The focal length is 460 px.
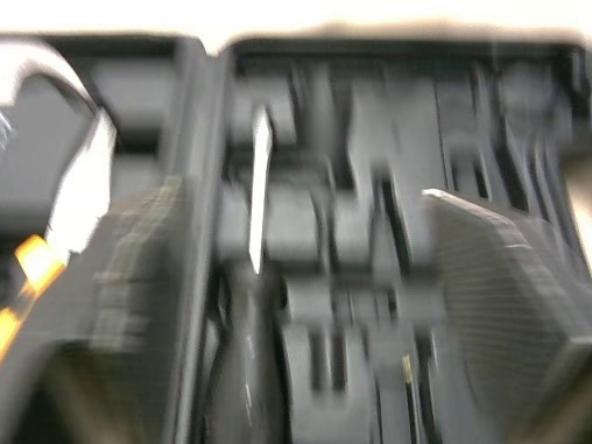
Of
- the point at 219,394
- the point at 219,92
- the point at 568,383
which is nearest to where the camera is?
the point at 568,383

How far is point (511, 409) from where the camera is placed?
0.069m

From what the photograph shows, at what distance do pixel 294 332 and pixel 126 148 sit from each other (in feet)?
0.354

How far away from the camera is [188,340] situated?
0.506 feet

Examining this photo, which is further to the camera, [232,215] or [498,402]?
[232,215]

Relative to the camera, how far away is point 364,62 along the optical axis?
0.229m

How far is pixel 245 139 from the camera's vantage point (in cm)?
20.1

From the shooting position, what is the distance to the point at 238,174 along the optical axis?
19.5 cm

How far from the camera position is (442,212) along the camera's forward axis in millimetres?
94

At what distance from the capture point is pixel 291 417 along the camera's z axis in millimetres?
149

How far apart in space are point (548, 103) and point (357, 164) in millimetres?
101

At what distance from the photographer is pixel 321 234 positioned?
0.182 meters

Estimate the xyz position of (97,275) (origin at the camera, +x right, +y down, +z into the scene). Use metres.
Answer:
(-0.027, 0.007, 0.061)

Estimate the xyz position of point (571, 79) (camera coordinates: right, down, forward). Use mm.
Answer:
(132, -68, 223)

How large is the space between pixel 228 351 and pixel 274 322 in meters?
0.019

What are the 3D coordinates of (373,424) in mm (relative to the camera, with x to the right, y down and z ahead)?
(25, 66, 149)

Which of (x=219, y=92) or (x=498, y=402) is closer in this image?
(x=498, y=402)

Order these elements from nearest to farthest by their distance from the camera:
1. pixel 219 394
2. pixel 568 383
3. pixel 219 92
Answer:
1. pixel 568 383
2. pixel 219 394
3. pixel 219 92

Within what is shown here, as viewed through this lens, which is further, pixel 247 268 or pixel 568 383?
pixel 247 268

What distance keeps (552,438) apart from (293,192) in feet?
0.450

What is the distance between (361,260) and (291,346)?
42 mm

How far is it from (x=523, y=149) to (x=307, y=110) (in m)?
0.097

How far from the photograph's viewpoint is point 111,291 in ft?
0.194
